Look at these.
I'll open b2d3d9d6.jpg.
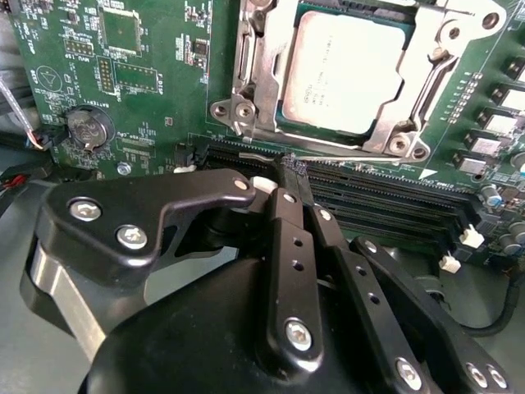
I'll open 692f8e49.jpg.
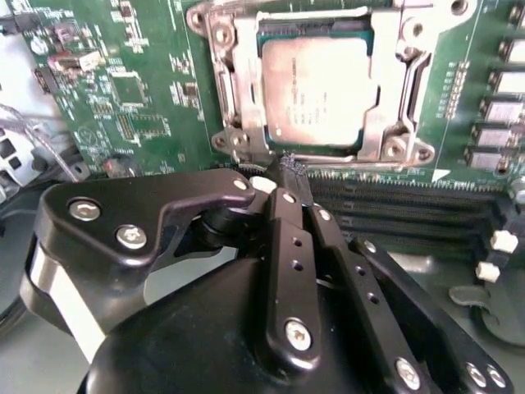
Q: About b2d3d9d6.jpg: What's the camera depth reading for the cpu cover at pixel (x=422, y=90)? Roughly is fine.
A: 13 cm.
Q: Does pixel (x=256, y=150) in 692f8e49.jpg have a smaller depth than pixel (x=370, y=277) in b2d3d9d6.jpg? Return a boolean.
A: False
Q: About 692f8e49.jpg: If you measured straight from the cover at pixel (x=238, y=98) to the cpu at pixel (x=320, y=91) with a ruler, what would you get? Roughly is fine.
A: 3 cm.
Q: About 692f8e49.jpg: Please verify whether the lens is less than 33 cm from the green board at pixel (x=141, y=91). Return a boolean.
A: True
